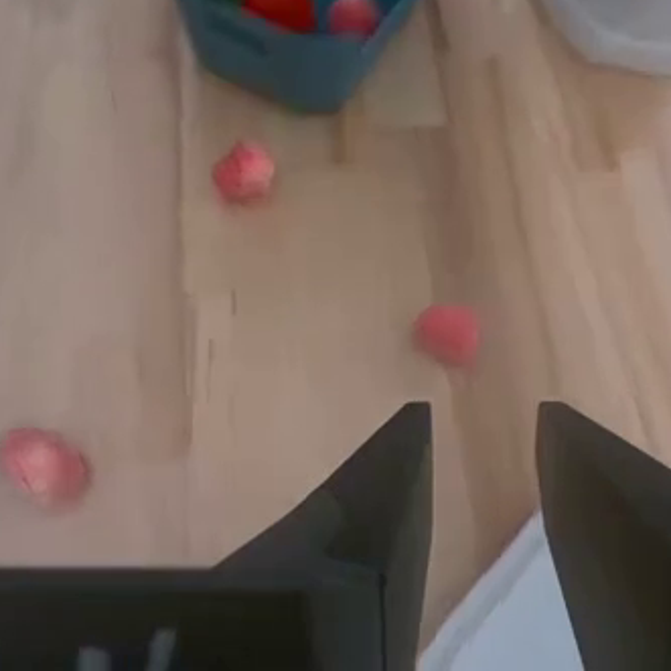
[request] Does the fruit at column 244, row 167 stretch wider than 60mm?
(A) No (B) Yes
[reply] A
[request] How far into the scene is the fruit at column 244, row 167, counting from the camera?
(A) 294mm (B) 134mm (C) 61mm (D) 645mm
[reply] A
